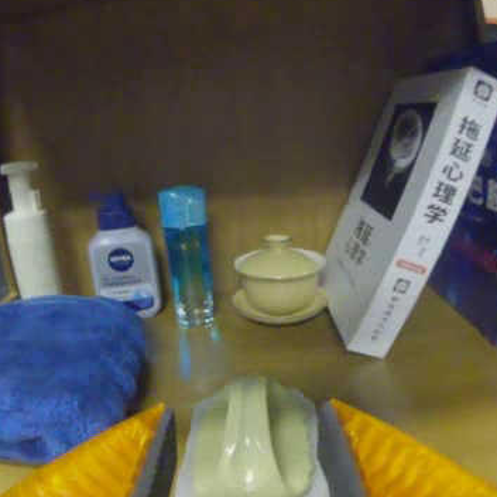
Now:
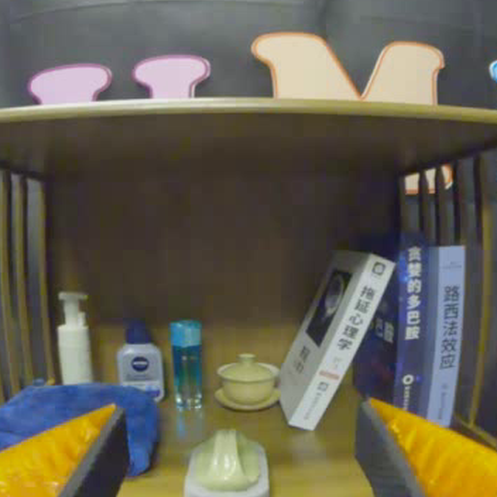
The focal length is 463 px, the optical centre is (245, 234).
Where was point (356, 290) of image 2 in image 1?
[450, 124]
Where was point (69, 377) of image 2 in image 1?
[26, 289]
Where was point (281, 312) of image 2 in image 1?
[323, 173]
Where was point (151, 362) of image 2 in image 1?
[137, 255]
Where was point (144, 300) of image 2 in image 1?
[127, 171]
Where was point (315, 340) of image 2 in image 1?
[382, 211]
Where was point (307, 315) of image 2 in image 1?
[360, 175]
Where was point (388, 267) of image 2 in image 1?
out of view
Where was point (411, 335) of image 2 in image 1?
out of view
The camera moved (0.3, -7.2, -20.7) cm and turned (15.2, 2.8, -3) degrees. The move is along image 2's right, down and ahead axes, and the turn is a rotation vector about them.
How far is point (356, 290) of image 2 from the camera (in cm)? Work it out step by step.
Match in image 1: (450, 124)
Lens distortion: too large to triangulate
Depth by eye ≈ 51.3 cm
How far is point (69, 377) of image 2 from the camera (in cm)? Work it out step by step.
Match in image 1: (26, 289)
Lens distortion: too large to triangulate
Depth by eye ≈ 59.1 cm
